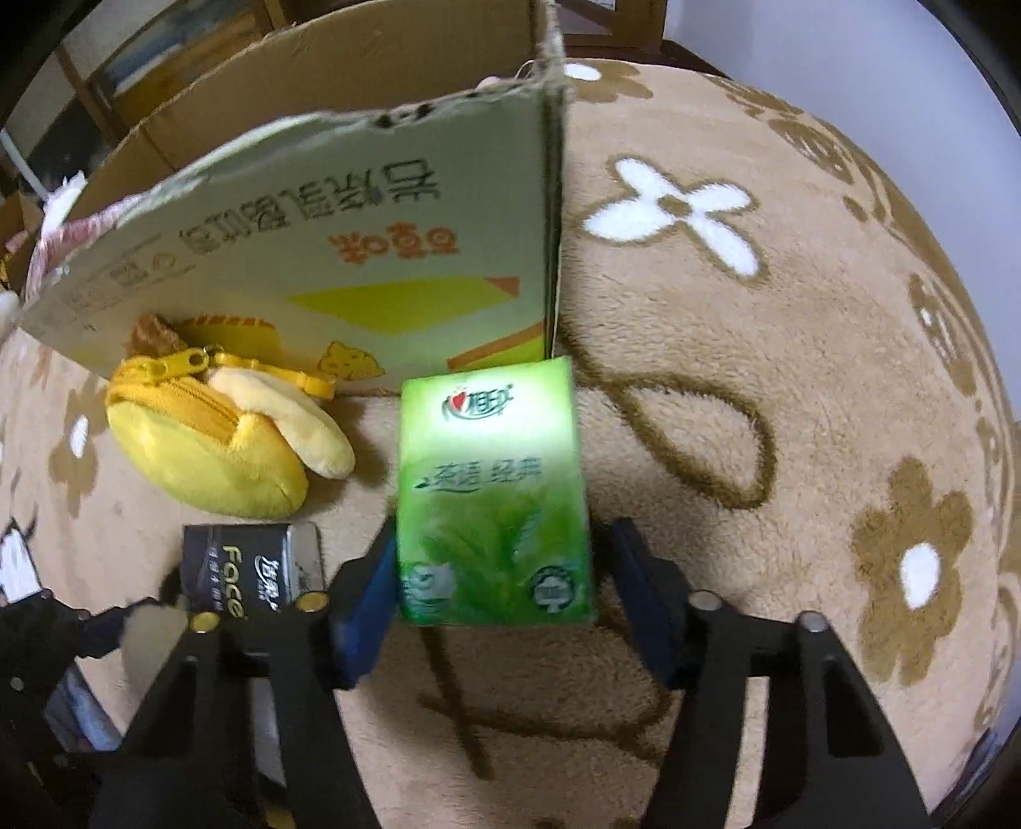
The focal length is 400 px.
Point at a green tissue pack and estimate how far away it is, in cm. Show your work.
Position in the image: (492, 491)
Endpoints: (397, 504), (584, 489)
Size in the image = sqrt((584 - 397)**2 + (504 - 489)**2) = 188 px
True size ~ 5.1 cm
Distance from the camera = focal length * true size / size in the image = 400 * 5.1 / 188 = 10.9 cm
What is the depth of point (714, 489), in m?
0.12
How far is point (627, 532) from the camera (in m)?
0.10
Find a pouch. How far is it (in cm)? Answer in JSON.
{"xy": [211, 440], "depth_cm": 8.1}
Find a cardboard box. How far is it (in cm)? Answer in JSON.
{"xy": [358, 243], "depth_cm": 6.4}
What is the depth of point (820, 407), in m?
0.12
